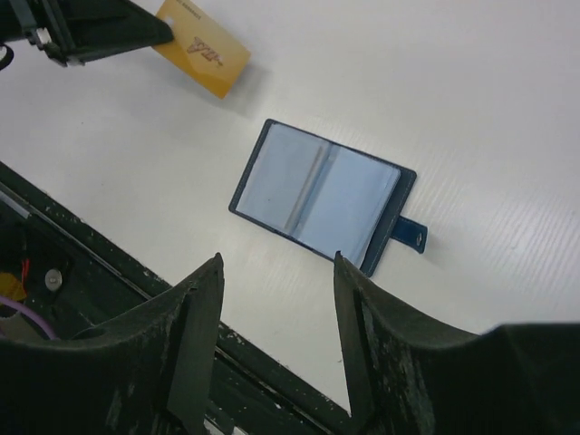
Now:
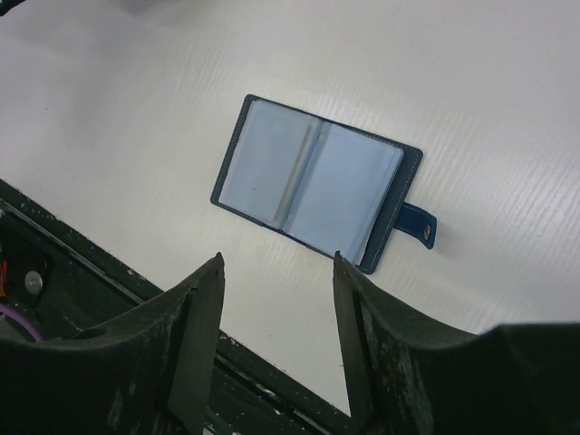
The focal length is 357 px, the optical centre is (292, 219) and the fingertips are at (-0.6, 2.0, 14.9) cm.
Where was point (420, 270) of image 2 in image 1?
[412, 274]
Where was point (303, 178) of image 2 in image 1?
[312, 191]
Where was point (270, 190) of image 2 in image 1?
[283, 201]
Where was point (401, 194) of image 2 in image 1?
[397, 208]
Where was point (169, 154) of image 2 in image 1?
[193, 167]
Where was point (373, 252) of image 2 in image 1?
[372, 257]
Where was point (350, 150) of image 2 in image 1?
[355, 169]
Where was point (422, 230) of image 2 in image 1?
[414, 238]
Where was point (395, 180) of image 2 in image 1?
[392, 196]
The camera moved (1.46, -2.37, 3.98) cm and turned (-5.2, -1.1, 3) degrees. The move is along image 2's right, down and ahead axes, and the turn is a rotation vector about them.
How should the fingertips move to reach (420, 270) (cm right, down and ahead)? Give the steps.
In image 1: (412, 274)
Lens distortion: small
Corrected for the turn = (412, 274) rotated by (5.2, 1.1, -3) degrees = (420, 235)
Disparity in y = 235 - 270 = -35 px
Pixels from centre = 235 - 219 = 16 px
Depth = (focal length * move down - pixels from centre * move ahead) / disparity = (357 * (-2.37) - 16 * 3.98) / (-35) = (-846.09 - 63.68) / (-35) = -909.77 / (-35) = 26.0 cm
Right of the camera = (x - centre x) * depth / focal length = (420 - 292) * 26.0 / 357 = 9.3 cm
Down from the camera = (y - centre y) * depth / focal length = (270 - 219) * 26.0 / 357 = 3.7 cm
From the fingertips = (right, down, depth) - fingertips = (9.3, 3.7, 26.0) - (-0.6, 2.0, 14.9) = (9.9, 1.7, 11.1) cm
If I closed now, would that point be between the fingertips? no
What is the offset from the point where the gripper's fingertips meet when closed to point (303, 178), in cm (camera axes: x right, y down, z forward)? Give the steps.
In image 1: (312, 191)
Lens distortion: small
Corrected for the turn = (312, 191) rotated by (5.2, 1.1, -3) degrees = (317, 157)
Disparity in y = 157 - 178 = -21 px
Pixels from centre = 157 - 219 = -62 px
Depth = (focal length * move down - pixels from centre * move ahead) / disparity = (357 * (-2.37) - (-62) * 3.98) / (-21) = (-846.09 - (-246.76)) / (-21) = -599.33 / (-21) = 28.5 cm
Right of the camera = (x - centre x) * depth / focal length = (303 - 292) * 28.5 / 357 = 0.9 cm
Down from the camera = (y - centre y) * depth / focal length = (178 - 219) * 28.5 / 357 = -3.3 cm
From the fingertips = (right, down, depth) - fingertips = (0.9, -3.3, 28.5) - (-0.6, 2.0, 14.9) = (1.5, -5.3, 13.6) cm
If I closed now, would that point be between the fingertips? no
